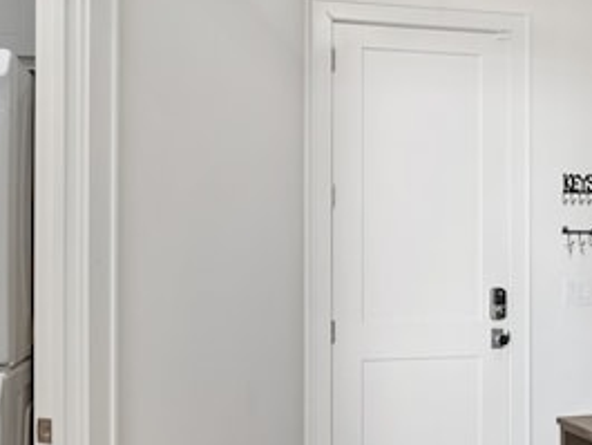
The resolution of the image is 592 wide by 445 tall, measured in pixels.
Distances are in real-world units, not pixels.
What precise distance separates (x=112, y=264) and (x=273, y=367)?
120 centimetres

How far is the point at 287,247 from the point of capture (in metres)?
2.83

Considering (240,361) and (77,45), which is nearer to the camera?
(77,45)

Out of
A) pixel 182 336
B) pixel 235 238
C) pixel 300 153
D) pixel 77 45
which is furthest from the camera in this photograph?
pixel 300 153

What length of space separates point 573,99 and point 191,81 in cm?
212

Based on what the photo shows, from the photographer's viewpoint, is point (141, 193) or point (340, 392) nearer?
point (141, 193)

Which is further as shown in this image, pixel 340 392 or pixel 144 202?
pixel 340 392

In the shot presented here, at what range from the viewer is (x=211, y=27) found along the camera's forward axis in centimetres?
214

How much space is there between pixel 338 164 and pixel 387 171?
234 millimetres

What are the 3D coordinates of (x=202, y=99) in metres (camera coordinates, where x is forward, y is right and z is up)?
(2.06, -0.28, 0.36)

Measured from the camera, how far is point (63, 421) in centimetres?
144

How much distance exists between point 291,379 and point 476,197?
4.03 ft

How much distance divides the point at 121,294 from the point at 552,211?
2.36m

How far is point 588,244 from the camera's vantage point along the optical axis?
332 centimetres

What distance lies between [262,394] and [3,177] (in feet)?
3.86

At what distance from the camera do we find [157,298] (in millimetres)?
1770

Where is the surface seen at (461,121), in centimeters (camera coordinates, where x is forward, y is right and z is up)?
(325, 77, 47)

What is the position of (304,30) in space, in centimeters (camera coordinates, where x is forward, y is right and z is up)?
(307, 4, 84)

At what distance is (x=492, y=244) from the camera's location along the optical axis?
324cm

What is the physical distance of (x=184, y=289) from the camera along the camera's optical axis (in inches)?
75.4

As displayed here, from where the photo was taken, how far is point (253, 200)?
8.04 ft

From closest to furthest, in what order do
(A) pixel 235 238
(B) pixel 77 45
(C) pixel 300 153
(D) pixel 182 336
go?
1. (B) pixel 77 45
2. (D) pixel 182 336
3. (A) pixel 235 238
4. (C) pixel 300 153

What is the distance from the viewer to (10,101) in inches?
75.5
